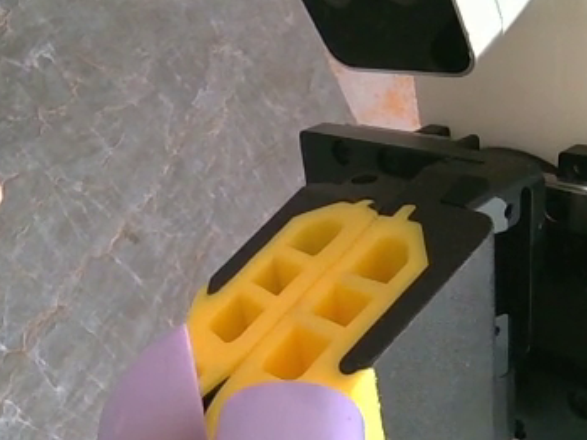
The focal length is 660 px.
Input: Based on this photo, what's the distance between pixel x=121, y=182 and pixel x=69, y=9? In inches, please.
Output: 3.9 inches.
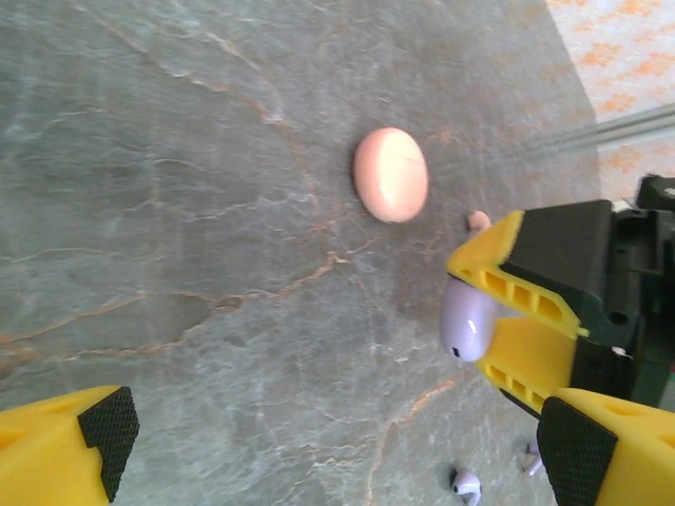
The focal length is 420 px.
Input: Based on this photo, what's the distance between pixel x=97, y=28 and pixel x=521, y=59? In inches, please.
Output: 17.7 inches.
